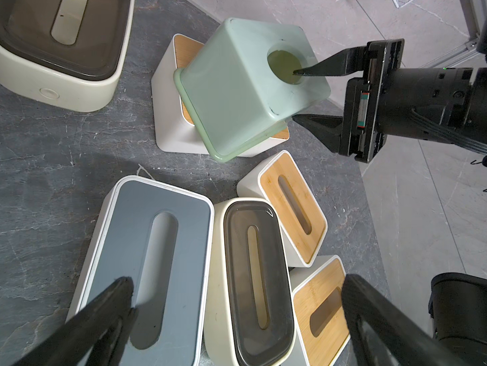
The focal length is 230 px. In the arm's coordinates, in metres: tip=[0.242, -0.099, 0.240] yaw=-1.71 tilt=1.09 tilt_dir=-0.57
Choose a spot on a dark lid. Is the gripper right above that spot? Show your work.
Dark lid: at (58, 14)
Going straight down, the gripper lands at: (115, 287)
Offset right in the picture ≈ -0.128 m
Offset up in the picture ≈ 0.247 m
Picture right, in the arm's axes = (cos(yaw), sin(yaw)) = (cos(-1.71), sin(-1.71)) = (-0.139, -0.990)
Picture up, in the arm's axes = (-sin(yaw), cos(yaw)) = (0.990, -0.139)
Move = offset right · picture right + offset up · picture up = -0.128 · (-0.139, -0.990) + 0.247 · (0.990, -0.139) = (0.262, 0.092) m
New position = tip + move = (0.242, -0.099) + (0.262, 0.092) = (0.504, -0.007) m
Distance to move = √(0.262² + 0.092²) = 0.278 m
Lined up (within 0.02 m)? 0.278 ≥ 0.02, so no
